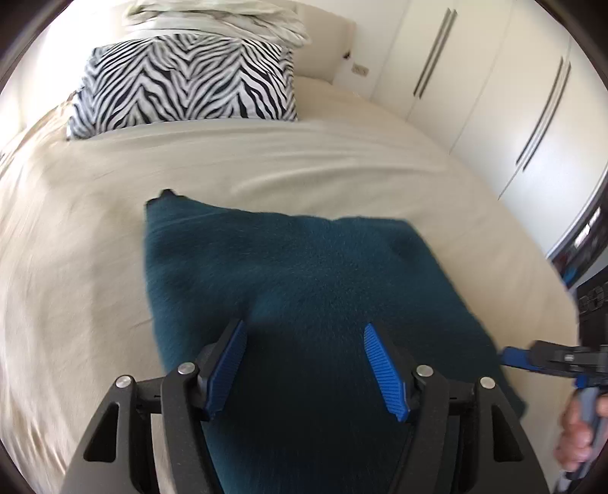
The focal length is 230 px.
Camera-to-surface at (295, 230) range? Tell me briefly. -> 0.16 m, roughly.
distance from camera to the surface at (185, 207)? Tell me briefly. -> Around 0.18 m.
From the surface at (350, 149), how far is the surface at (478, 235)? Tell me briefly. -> roughly 0.30 m
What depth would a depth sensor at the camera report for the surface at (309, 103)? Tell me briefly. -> Roughly 0.63 m from the viewpoint.
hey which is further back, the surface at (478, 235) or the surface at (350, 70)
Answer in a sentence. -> The surface at (350, 70) is further.
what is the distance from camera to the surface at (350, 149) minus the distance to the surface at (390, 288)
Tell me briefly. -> Roughly 0.27 m.
